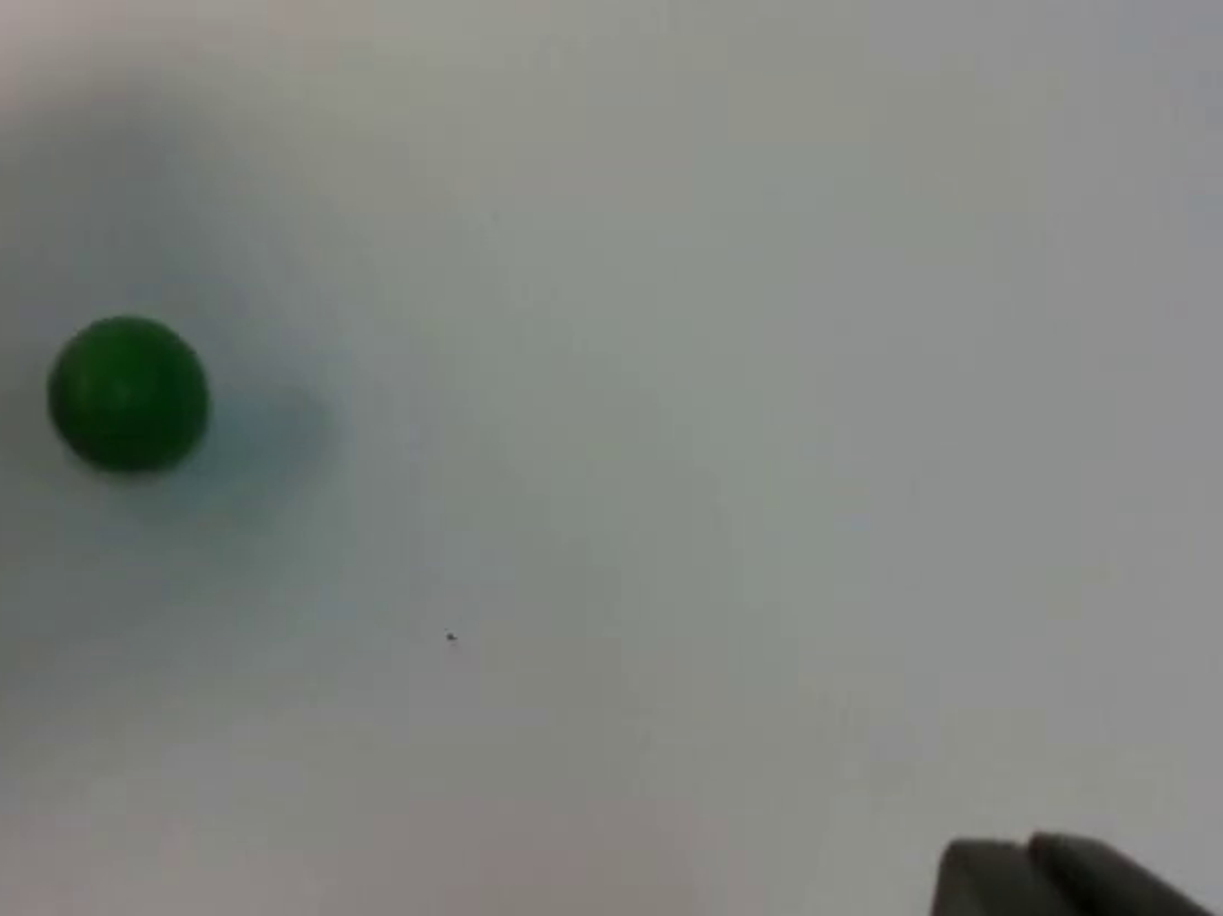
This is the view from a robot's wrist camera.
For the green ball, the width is 44 mm.
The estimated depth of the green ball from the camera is 378 mm.
